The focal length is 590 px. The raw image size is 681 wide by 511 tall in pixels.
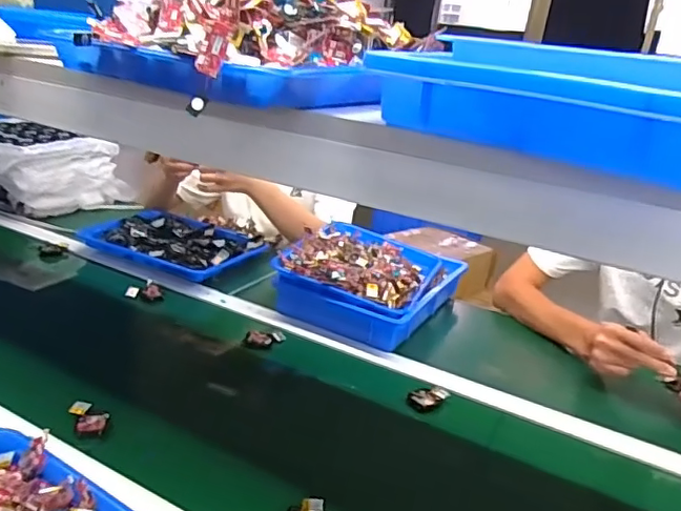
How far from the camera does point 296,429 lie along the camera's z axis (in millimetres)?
1508

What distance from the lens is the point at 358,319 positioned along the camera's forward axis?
939mm

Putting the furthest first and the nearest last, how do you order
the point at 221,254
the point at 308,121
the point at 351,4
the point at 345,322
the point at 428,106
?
the point at 221,254 > the point at 345,322 > the point at 351,4 > the point at 308,121 > the point at 428,106

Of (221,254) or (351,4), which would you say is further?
(221,254)

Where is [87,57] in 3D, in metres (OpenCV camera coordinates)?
(-0.184, -0.143, 0.425)

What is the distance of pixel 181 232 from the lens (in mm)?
1209

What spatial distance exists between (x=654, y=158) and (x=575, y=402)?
2.432ft

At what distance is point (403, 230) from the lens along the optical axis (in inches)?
108.77

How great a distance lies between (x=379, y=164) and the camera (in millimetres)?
409

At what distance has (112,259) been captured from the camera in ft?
3.559

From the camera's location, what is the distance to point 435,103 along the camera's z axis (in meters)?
0.349

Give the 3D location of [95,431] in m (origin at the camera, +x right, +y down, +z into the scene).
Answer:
(-0.286, 0.205, 0.671)

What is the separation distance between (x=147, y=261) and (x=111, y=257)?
0.074 m

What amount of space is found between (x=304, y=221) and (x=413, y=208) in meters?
0.733

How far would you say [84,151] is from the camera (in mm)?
1293

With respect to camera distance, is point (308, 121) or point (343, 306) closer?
point (308, 121)

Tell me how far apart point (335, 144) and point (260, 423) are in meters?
1.224

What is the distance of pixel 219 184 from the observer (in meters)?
1.135

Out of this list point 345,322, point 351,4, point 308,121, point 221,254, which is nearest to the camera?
point 308,121

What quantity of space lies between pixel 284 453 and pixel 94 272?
679mm

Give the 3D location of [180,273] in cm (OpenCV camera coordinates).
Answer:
(-29.1, 3.4, 105.5)

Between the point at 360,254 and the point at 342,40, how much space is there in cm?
66.2

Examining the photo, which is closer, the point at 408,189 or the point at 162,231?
the point at 408,189
